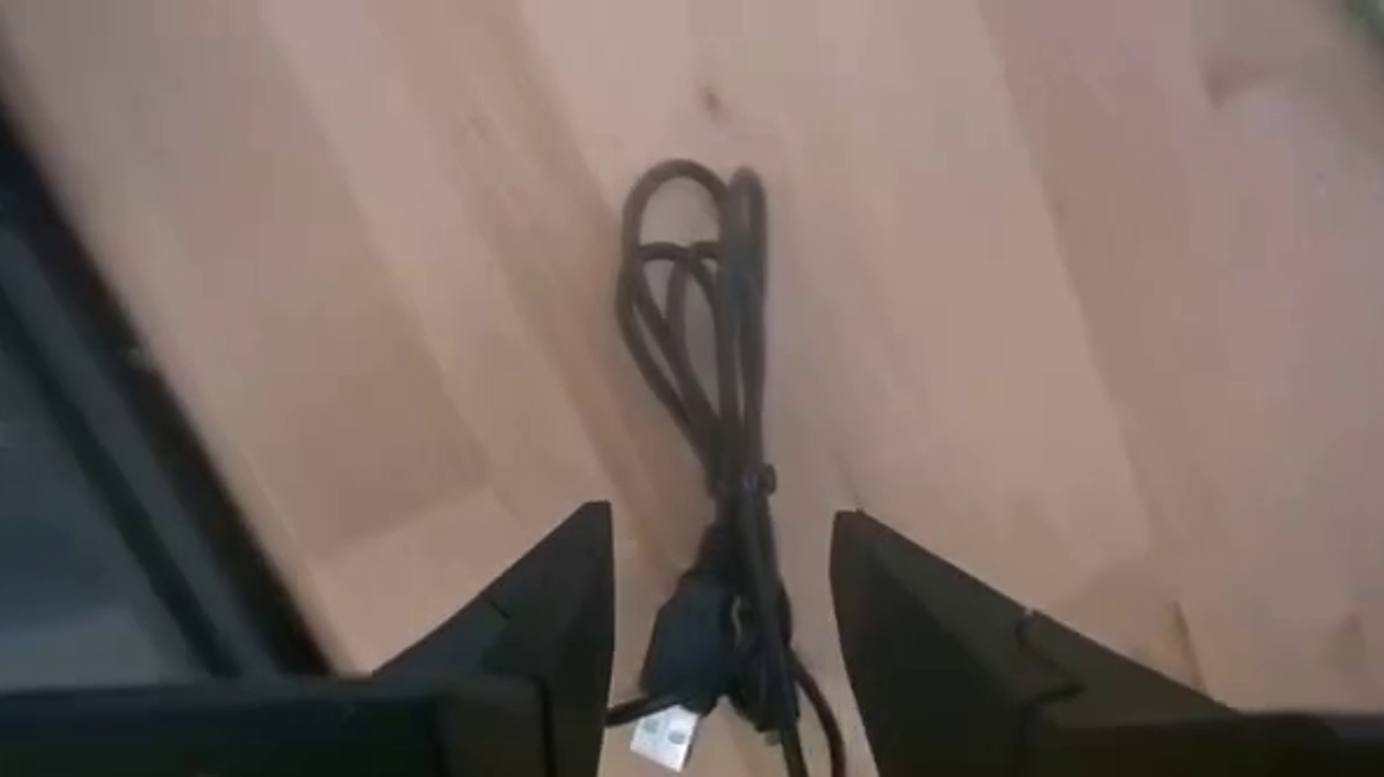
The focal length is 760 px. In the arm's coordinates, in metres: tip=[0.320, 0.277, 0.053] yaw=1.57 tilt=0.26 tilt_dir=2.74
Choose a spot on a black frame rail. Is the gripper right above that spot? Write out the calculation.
Black frame rail: pixel (131, 445)
Going straight down, the gripper lands at: (700, 484)
Gap right in the image: about -0.106 m
Gap up in the image: about 0.009 m
Image right, in the arm's axes = (cos(yaw), sin(yaw)) = (cos(1.57), sin(1.57)) = (0.001, 1.000)
Image up, in the arm's axes = (-sin(yaw), cos(yaw)) = (-1.000, 0.001)
Move = gap right * image right + gap up * image up = -0.106 * (0.001, 1.000) + 0.009 * (-1.000, 0.001) = (-0.009, -0.106) m
New position = tip + move = (0.320, 0.277) + (-0.009, -0.106) = (0.311, 0.171) m
Distance to move = sqrt((-0.009)^2 + (-0.106)^2) = 0.106 m
Lined up (within 0.02 m)? 0.106 >= 0.02, so no
